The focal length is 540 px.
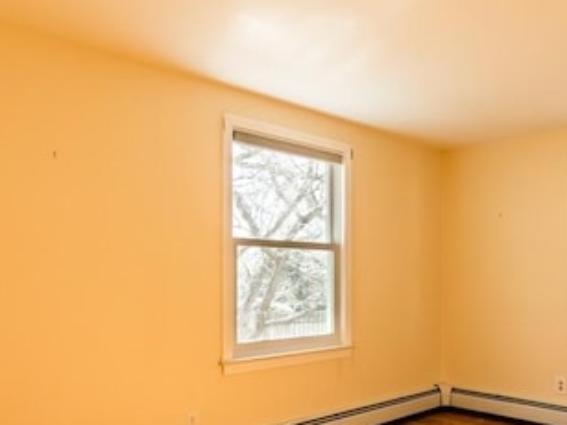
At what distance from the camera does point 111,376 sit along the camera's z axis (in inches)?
124

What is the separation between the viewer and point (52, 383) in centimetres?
296

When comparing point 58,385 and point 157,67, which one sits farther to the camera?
point 157,67

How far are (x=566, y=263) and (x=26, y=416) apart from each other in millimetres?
3910

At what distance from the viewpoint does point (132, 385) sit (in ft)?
10.6

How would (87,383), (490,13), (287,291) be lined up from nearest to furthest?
(490,13) → (87,383) → (287,291)

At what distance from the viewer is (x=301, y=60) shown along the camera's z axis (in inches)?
129

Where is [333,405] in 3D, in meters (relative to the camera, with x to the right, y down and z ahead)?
(0.40, 1.55, 4.20)

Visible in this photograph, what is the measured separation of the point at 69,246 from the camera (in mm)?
3092

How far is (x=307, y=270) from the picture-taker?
4.18m

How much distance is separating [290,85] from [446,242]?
2.43 m

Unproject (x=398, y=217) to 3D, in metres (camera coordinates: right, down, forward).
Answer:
(1.05, 0.05, 4.87)

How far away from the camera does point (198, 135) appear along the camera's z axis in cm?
364

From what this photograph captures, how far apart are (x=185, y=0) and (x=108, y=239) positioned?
1.34m

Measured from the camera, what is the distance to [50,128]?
311 centimetres

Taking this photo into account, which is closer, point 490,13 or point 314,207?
point 490,13

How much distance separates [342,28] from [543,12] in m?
0.97

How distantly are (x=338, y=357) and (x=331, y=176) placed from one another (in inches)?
57.6

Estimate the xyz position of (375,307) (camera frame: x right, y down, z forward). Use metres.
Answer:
(0.81, 0.83, 4.61)

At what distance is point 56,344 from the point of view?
299 cm

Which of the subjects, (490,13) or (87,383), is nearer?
(490,13)

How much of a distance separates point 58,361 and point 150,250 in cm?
78

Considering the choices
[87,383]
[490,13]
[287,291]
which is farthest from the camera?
[287,291]
